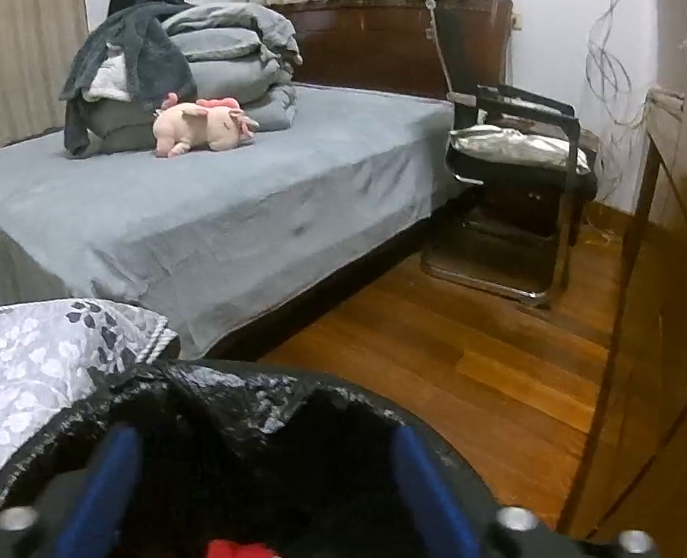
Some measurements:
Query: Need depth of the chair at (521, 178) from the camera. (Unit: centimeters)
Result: roughly 123.1 centimeters
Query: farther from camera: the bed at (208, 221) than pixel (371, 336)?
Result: no
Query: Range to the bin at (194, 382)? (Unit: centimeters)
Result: roughly 30.5 centimeters
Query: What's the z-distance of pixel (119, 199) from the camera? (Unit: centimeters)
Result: roughly 84.3 centimeters
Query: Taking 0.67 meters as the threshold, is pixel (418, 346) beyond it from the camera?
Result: yes
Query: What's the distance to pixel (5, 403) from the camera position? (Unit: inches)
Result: roughly 11.7 inches
